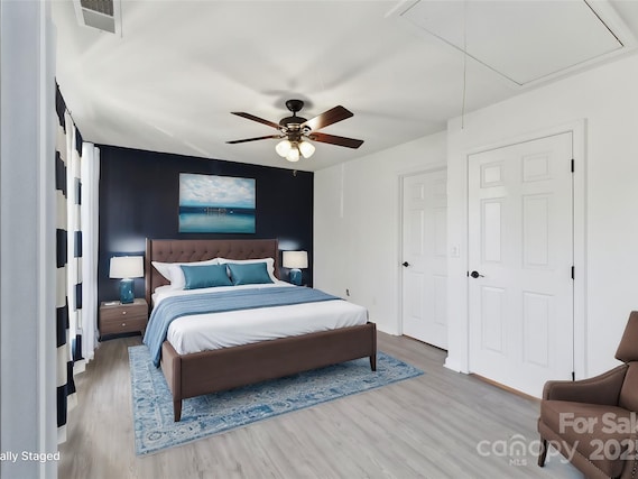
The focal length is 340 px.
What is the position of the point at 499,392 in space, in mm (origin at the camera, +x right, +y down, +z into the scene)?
(1527, 1290, 2884)

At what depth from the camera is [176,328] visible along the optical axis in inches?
104

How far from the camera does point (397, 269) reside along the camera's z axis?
4.46 meters

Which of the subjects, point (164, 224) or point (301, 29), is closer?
point (301, 29)

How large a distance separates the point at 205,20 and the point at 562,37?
2048 mm

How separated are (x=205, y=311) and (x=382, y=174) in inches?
116

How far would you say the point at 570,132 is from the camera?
256cm

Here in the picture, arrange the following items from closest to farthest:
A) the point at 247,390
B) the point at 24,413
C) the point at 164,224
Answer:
the point at 24,413
the point at 247,390
the point at 164,224

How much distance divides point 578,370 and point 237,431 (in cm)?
248

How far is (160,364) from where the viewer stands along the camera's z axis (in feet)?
9.83

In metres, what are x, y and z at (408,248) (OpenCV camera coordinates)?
(1.16, 0.11, 4.39)

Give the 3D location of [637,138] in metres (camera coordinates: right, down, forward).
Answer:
(2.08, -0.66, 2.23)

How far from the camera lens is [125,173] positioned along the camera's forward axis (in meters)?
4.44

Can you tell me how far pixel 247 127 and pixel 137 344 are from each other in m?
2.86

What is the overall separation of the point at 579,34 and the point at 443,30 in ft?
2.64

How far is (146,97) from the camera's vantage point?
2800 millimetres

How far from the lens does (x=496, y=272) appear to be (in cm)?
305

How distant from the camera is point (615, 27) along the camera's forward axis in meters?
1.90

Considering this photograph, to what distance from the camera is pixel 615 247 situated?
233 centimetres

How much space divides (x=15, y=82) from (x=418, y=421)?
271 centimetres

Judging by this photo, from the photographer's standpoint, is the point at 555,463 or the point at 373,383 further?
the point at 373,383

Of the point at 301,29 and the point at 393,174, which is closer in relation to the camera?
the point at 301,29

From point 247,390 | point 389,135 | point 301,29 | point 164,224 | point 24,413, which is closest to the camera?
point 24,413
